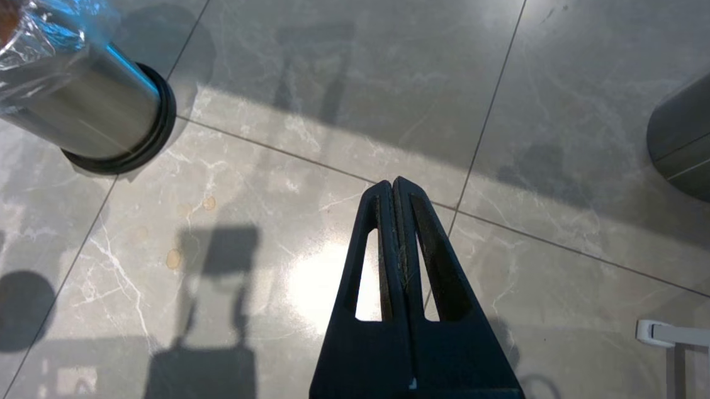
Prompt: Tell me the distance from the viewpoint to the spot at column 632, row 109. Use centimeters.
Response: The spot at column 632, row 109 appears at a camera distance of 68.9 centimeters.

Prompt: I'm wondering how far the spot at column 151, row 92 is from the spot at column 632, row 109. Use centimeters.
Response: Measured in 3D, the distance from the spot at column 632, row 109 to the spot at column 151, row 92 is 84.5 centimeters.

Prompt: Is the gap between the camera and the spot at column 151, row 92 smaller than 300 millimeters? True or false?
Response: False

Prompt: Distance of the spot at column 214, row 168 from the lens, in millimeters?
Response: The z-distance from the camera to the spot at column 214, row 168 is 722 millimeters.

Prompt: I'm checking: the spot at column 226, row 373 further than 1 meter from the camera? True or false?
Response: False

